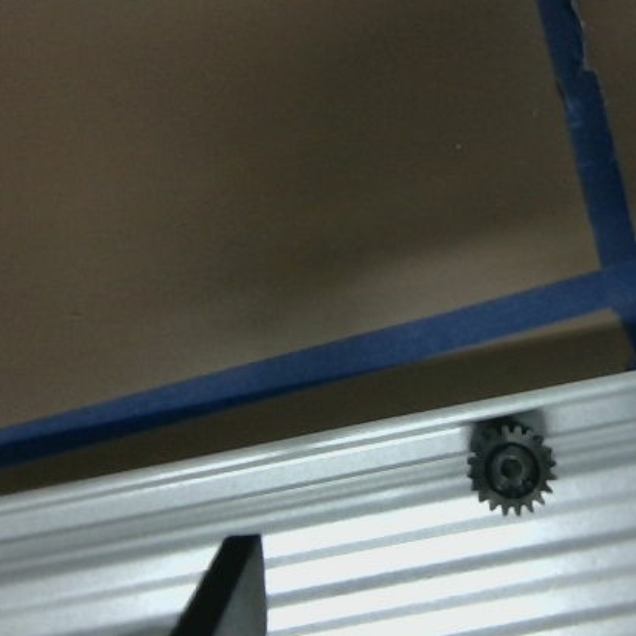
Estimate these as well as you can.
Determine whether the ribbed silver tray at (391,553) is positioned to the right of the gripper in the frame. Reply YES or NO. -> NO
